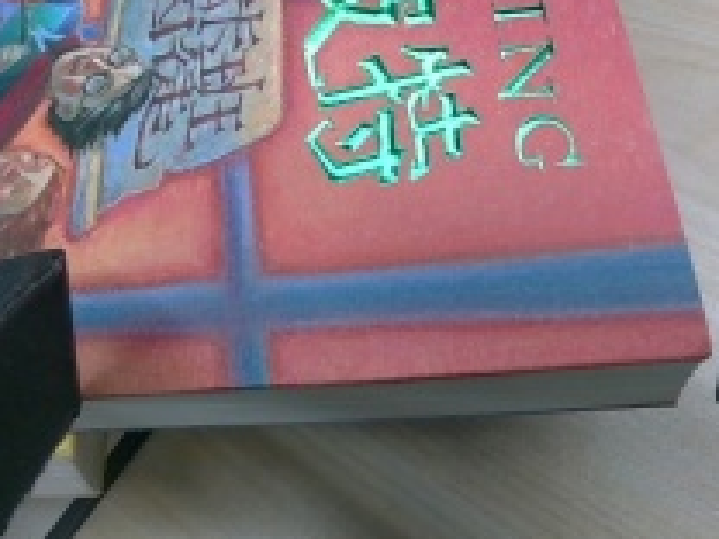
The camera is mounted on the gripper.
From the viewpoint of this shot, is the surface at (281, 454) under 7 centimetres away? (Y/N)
N
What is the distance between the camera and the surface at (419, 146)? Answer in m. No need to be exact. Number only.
0.10
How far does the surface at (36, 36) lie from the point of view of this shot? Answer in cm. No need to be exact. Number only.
13
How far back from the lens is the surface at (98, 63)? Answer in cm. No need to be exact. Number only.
12
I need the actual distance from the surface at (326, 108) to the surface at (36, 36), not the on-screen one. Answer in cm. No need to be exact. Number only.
6
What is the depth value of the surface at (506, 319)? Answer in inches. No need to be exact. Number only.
3
